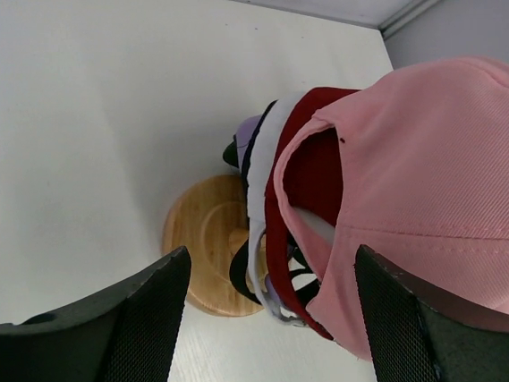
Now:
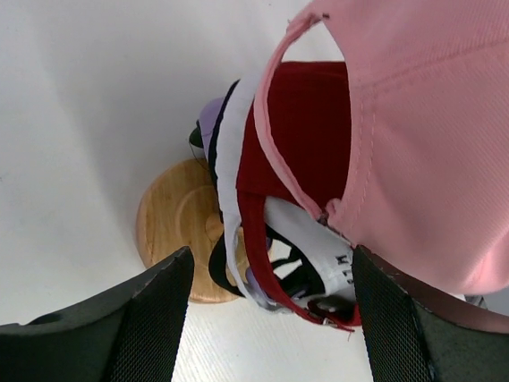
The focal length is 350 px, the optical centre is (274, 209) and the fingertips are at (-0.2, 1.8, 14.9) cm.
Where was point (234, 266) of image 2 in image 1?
[254, 273]
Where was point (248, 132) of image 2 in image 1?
[280, 146]
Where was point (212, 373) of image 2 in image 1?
out of view
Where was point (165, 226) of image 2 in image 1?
[190, 234]
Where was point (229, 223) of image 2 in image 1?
[254, 230]
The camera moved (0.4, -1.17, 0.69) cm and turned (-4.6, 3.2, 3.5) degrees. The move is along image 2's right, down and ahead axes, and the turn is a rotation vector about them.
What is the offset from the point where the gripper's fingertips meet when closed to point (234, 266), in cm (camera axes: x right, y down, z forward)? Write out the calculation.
Same point in image 1: (254, 273)
Lens distortion: small
Without the rotation = (254, 273) rotated by (4.6, -3.2, -3.5) degrees = (238, 246)
Disparity in y = 246 - 266 = -20 px
Pixels from centre = 246 - 209 = 37 px
Depth = (focal length * move down - pixels from centre * move ahead) / disparity = (350 * (-1.17) - 37 * 0.69) / (-20) = (-409.5 - 25.53) / (-20) = -435.03 / (-20) = 21.8 cm
Right of the camera = (x - centre x) * depth / focal length = (234 - 274) * 21.8 / 350 = -2.5 cm
Down from the camera = (y - centre y) * depth / focal length = (266 - 209) * 21.8 / 350 = 3.6 cm
From the fingertips = (right, down, depth) - fingertips = (-2.5, 3.6, 21.8) - (-0.2, 1.8, 14.9) = (-2.3, 1.8, 6.9) cm
Between the fingers? no
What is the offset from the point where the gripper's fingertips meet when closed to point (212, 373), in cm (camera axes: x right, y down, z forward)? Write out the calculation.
Same point in image 1: out of view, so can't triangulate
Depth by eye ~ 35.0 cm
Right of the camera ~ -6.2 cm
Down from the camera ~ 16.7 cm
From the fingertips = (right, down, depth) - fingertips = (-6.2, 16.7, 35.0) - (-0.2, 1.8, 14.9) = (-6.0, 14.9, 20.1) cm
Between the fingers? no
